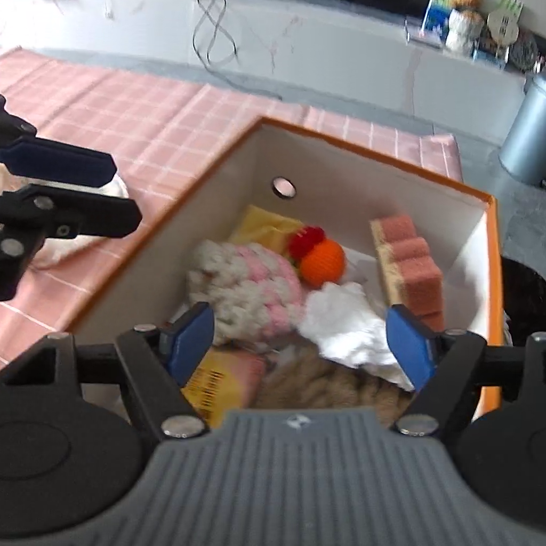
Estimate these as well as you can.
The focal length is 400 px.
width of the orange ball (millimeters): 41
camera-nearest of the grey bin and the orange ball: orange ball
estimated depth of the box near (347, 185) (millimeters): 347
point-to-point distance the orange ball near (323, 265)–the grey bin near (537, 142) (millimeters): 1305
